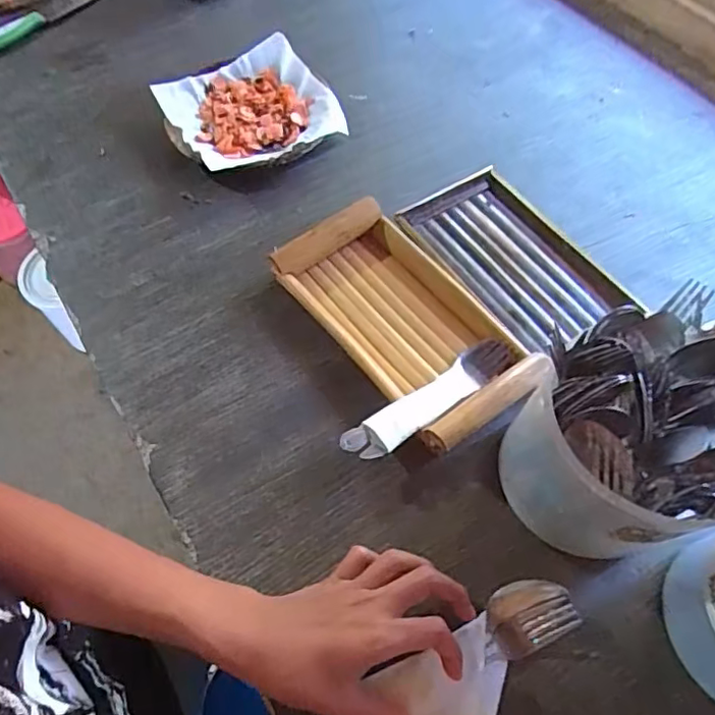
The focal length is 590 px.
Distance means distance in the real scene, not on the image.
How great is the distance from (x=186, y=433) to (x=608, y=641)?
367 millimetres

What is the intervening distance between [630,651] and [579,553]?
74 mm

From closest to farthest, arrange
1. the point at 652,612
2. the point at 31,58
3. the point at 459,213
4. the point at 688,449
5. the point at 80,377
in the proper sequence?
the point at 688,449, the point at 652,612, the point at 459,213, the point at 31,58, the point at 80,377

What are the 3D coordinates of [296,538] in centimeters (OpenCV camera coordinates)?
(-5.0, 14.6, 46.9)

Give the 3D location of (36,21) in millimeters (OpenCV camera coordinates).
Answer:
(-433, -451, 764)

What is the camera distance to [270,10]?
831mm

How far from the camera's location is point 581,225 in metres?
0.655

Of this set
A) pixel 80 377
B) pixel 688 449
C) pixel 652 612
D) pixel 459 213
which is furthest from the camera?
pixel 80 377

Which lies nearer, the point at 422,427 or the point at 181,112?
the point at 422,427

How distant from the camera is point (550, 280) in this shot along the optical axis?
0.619 meters

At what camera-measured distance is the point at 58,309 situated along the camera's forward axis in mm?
1441

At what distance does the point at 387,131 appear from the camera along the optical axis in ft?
2.329

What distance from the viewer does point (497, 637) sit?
0.441 metres

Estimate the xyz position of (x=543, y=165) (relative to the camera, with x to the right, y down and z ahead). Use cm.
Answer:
(20.4, -21.4, 69.4)

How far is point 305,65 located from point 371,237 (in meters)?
0.272

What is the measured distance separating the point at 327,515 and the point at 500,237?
343 millimetres

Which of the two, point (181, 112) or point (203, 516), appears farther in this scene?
point (181, 112)

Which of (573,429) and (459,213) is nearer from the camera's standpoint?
(573,429)

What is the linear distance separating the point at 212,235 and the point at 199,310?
93mm

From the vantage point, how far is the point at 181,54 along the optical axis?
0.850 meters

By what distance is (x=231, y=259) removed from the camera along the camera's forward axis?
23.91 inches

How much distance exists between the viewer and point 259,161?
0.662 metres

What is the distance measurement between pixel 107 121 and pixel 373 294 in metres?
0.408
